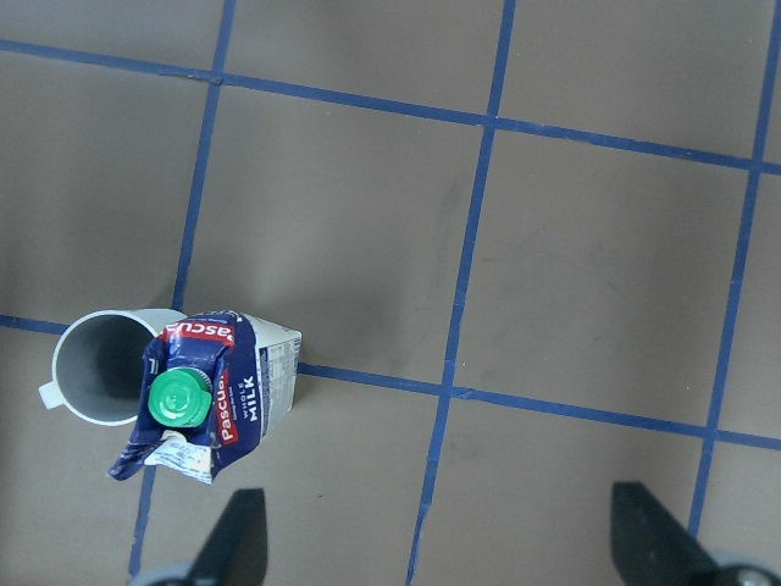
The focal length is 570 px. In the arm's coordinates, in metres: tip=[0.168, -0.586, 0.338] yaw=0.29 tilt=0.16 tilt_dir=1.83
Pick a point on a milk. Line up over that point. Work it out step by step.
Milk: pixel (208, 398)
Where the gripper would land: (407, 377)
Offset right in the picture ≈ -0.108 m
Offset up in the picture ≈ 0.011 m (measured parallel to the ground, though from here the point appears below the landing spot)
Picture right, in the arm's axes = (cos(yaw), sin(yaw)) = (cos(0.29), sin(0.29)) = (0.958, 0.286)
Picture up, in the arm's axes = (-sin(yaw), cos(yaw)) = (-0.286, 0.958)
Move = offset right × picture right + offset up × picture up = -0.108 × (0.958, 0.286) + 0.011 × (-0.286, 0.958) = (-0.107, -0.020) m
Target = tip + move = (0.168, -0.586) + (-0.107, -0.020) = (0.061, -0.606) m
Distance to move = √((-0.107)² + (-0.020)²) = 0.109 m
Lined up to begin with (within 0.02 m)? 0.109 ≥ 0.02, so no
